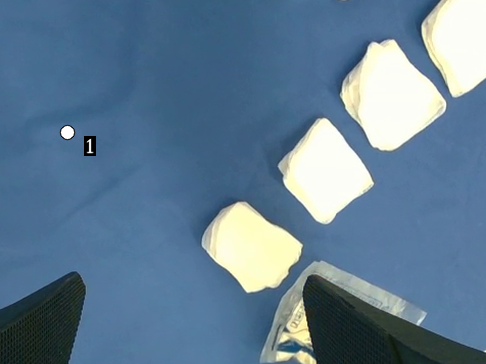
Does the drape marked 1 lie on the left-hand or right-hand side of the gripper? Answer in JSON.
{"estimate": "left"}
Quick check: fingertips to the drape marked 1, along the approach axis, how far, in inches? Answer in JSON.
{"estimate_in": 6.5}
